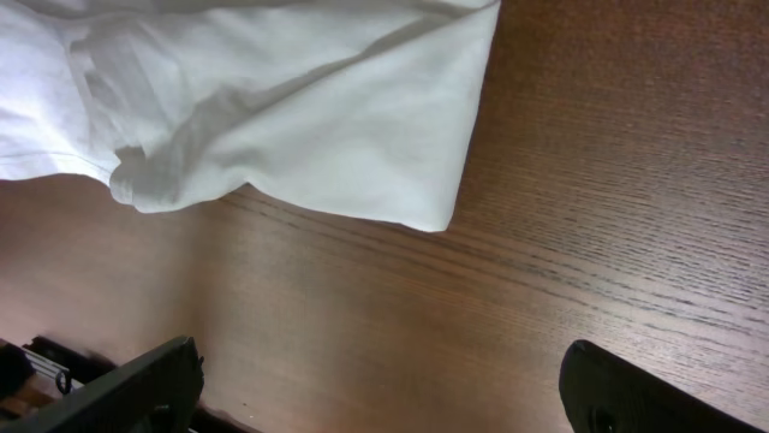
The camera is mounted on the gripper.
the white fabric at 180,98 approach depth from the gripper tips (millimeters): 166
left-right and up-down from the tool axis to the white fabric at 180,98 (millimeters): left 120, then up 39
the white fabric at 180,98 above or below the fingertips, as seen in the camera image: above
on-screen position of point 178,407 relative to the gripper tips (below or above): below
